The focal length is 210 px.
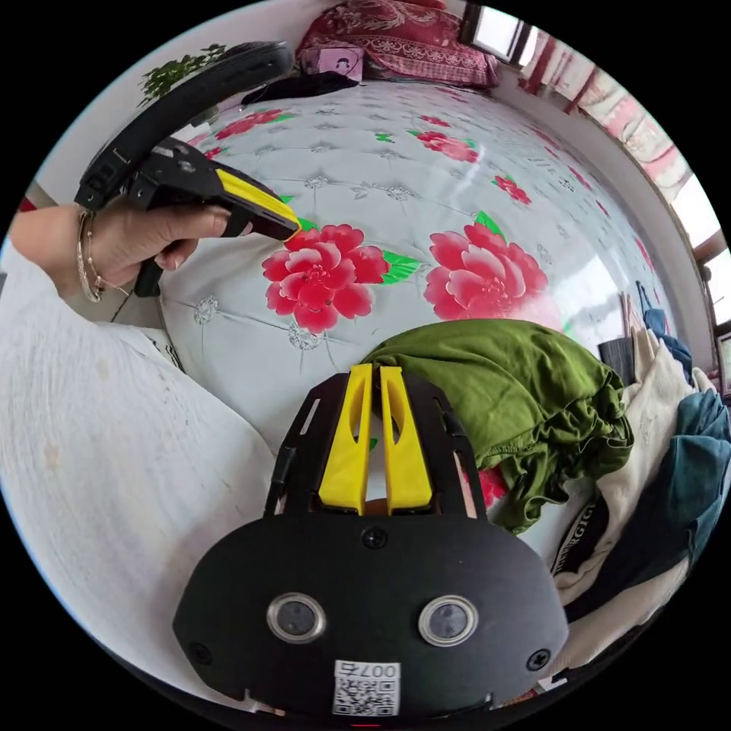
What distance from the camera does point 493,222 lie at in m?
0.223

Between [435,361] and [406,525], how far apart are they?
0.427 feet

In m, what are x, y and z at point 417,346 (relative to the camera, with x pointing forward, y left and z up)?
(0.168, -0.041, 0.022)

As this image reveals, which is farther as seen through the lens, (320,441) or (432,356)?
(432,356)

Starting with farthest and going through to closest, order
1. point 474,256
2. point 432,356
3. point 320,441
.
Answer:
point 474,256 → point 432,356 → point 320,441

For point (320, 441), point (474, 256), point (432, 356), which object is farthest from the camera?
point (474, 256)

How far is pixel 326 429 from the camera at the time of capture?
0.266 feet

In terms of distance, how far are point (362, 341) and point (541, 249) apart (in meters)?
0.318

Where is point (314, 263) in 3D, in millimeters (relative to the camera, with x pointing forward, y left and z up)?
(197, 53, 112)

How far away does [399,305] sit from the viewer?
0.194m

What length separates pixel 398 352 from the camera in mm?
170

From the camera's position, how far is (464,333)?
0.173 m

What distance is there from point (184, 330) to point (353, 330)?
0.182m

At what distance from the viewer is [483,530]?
0.141 ft

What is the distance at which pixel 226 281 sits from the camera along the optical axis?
0.614 feet

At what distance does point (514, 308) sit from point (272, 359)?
0.260 meters

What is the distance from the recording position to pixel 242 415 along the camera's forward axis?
17.0 centimetres

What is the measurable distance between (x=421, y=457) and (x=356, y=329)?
141 mm

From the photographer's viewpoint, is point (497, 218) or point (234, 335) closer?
point (234, 335)

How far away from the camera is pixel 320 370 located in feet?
0.596

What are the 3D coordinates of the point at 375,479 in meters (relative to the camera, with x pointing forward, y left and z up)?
(0.170, -0.007, -0.090)

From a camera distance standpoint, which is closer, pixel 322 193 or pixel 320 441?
pixel 320 441

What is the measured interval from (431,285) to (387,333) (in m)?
0.070
